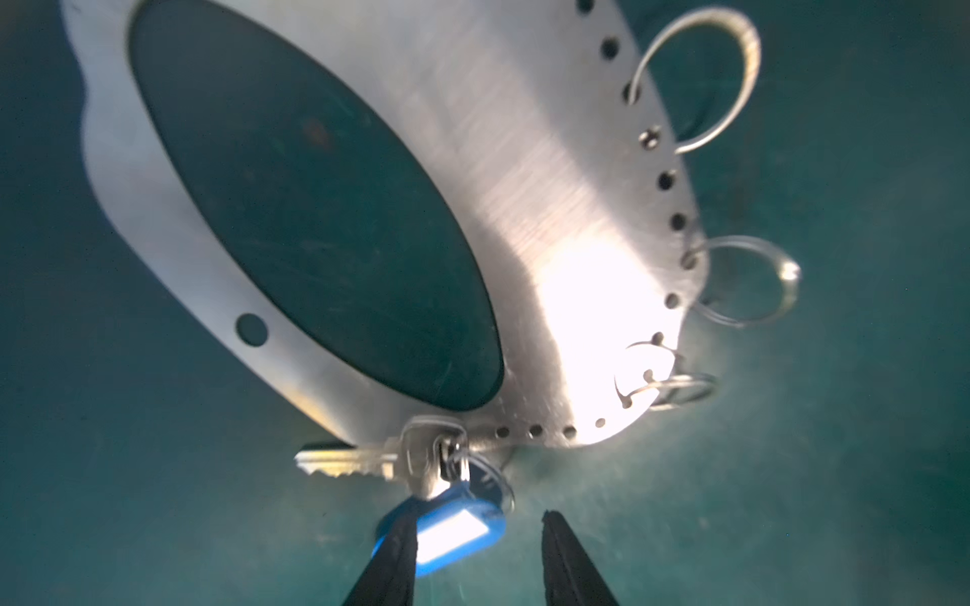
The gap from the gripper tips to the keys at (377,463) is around 36 millimetres.
